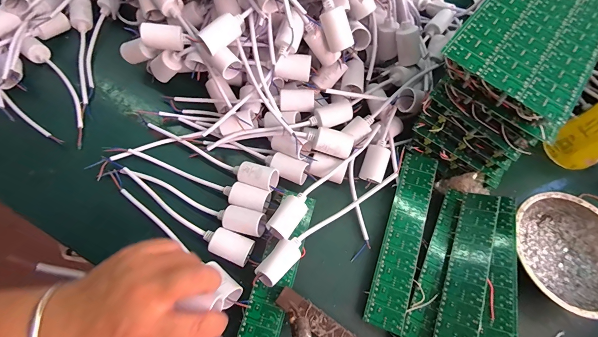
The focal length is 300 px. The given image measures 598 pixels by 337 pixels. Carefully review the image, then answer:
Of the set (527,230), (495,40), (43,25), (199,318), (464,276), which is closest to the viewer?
(199,318)

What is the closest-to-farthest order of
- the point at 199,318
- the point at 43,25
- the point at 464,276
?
the point at 199,318 < the point at 464,276 < the point at 43,25

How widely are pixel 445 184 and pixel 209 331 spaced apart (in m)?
0.312

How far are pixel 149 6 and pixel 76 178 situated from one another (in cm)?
22.8

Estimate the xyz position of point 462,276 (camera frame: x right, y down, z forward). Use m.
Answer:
(0.168, 0.111, 0.305)

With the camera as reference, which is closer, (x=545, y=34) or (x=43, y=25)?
(x=545, y=34)

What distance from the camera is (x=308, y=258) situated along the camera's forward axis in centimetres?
33.5

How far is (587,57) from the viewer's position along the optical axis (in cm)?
26.8

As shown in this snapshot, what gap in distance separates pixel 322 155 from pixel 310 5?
8.06 inches

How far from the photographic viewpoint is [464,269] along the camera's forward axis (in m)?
0.309

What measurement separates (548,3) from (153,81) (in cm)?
48.0

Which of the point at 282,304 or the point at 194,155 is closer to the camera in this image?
the point at 282,304

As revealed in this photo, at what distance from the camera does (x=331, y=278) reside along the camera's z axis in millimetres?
329

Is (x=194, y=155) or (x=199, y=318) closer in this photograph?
(x=199, y=318)

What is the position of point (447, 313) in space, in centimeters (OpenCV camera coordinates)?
(14.7, 14.3, 29.4)

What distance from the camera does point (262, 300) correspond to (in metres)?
0.302

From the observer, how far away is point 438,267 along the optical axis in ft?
1.068

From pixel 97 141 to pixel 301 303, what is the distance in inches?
12.74

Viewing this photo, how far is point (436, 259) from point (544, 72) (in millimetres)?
206

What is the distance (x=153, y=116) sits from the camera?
0.395 metres

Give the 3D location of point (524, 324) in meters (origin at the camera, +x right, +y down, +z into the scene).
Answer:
(0.254, 0.175, 0.333)

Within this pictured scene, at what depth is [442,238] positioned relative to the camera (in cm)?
34.0

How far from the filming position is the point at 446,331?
11.25 inches
